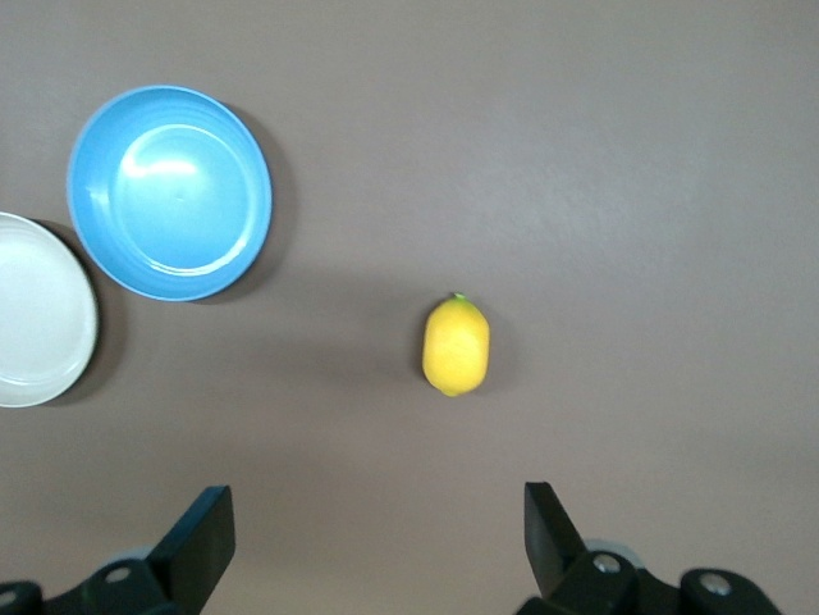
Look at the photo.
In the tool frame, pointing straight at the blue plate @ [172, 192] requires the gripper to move up.
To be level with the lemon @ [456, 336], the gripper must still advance 0.261 m.
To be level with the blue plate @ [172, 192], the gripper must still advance 0.335 m.
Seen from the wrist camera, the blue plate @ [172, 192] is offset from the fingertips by 0.220 m left.
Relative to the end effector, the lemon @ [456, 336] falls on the right.
